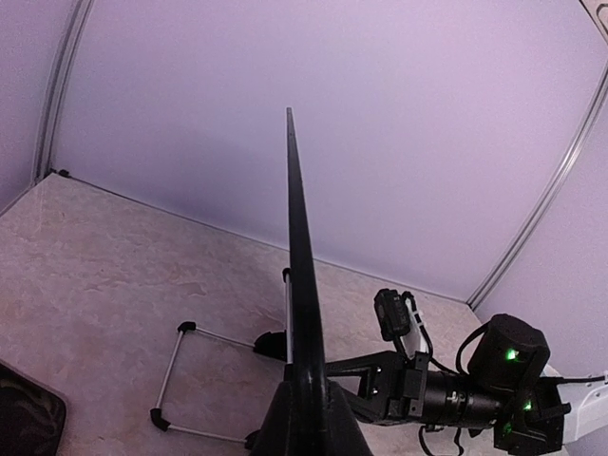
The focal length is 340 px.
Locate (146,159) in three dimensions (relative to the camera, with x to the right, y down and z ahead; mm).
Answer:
(-302, -133, 584)

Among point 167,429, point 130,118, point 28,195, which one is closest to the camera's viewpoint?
point 167,429

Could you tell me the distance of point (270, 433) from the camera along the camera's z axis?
0.217 ft

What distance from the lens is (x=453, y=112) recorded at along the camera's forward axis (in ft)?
2.131

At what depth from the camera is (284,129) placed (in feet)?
2.001

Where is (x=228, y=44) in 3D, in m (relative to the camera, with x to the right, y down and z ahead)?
(-0.133, -0.321, 0.514)

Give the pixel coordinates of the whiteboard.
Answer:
[295,247]

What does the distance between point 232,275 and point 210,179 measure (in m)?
0.204

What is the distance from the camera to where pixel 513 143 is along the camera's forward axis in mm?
714

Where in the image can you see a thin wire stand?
[186,327]

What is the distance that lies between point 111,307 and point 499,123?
2.776ft

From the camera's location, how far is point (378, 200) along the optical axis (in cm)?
72.3

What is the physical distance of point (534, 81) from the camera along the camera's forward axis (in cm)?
63.9

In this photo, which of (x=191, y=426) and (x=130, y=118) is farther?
(x=130, y=118)

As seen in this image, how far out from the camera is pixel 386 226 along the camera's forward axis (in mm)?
759

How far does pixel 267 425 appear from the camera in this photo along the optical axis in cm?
7.0

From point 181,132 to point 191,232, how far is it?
0.609 ft

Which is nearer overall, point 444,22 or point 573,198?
point 444,22

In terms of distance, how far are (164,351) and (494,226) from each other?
85.1 centimetres
